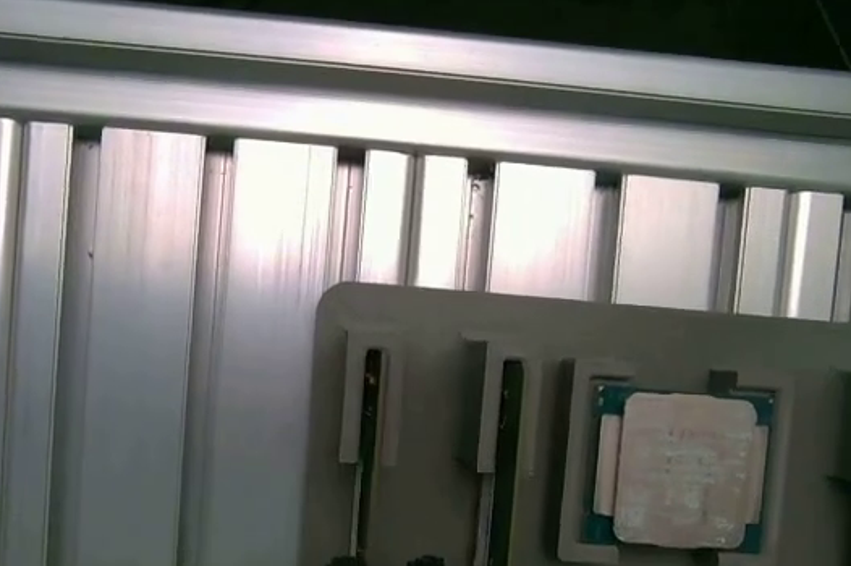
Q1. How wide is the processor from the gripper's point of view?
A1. roughly 0.05 metres

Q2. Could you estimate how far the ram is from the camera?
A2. roughly 0.19 metres

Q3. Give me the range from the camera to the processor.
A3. roughly 0.18 metres

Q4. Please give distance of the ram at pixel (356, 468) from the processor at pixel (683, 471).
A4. roughly 0.09 metres

